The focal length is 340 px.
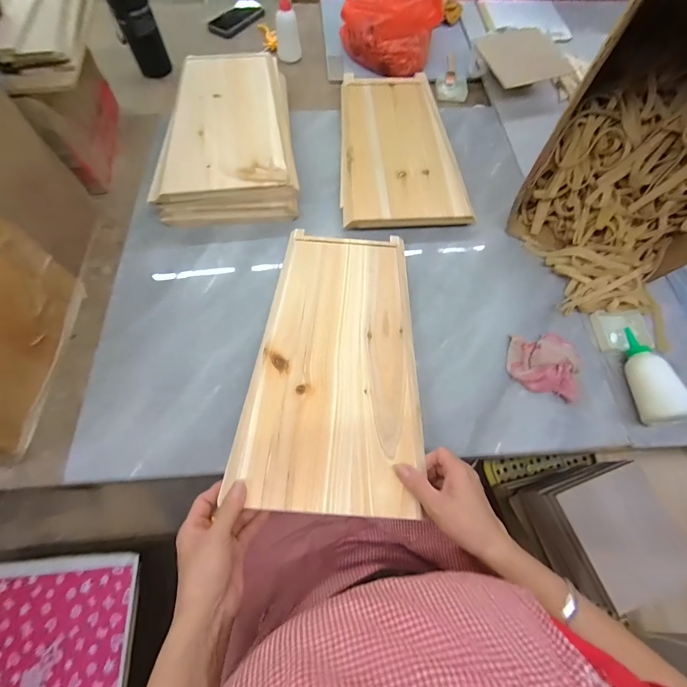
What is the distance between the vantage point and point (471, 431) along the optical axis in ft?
1.604

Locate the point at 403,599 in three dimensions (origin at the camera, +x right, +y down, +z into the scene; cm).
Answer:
(4.7, 19.8, 26.0)

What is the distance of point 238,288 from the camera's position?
59.8cm

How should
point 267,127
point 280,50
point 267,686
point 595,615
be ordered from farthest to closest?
point 280,50 → point 267,127 → point 595,615 → point 267,686

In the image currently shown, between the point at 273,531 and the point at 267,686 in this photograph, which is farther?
the point at 273,531

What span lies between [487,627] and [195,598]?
26.0 cm

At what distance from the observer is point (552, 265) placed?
600 mm

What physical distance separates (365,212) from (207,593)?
58.9 cm

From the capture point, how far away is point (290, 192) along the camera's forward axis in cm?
60.4

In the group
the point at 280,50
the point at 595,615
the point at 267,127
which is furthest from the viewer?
the point at 280,50

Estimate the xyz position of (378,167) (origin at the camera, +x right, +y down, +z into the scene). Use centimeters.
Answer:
(6.8, -34.7, 66.0)

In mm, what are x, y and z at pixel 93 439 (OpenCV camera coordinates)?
(-340, 130, 457)

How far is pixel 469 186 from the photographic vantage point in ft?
2.250

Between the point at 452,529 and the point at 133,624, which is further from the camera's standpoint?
the point at 133,624

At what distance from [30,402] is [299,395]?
0.389 metres

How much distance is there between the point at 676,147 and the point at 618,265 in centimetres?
17.4

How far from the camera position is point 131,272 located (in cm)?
56.4

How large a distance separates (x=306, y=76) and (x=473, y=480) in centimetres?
96.6

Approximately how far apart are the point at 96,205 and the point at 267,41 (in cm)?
63.5

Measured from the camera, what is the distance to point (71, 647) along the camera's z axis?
1.885 feet

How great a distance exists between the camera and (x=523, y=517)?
69.0 cm

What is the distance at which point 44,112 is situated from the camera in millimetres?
530

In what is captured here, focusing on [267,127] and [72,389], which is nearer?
[72,389]
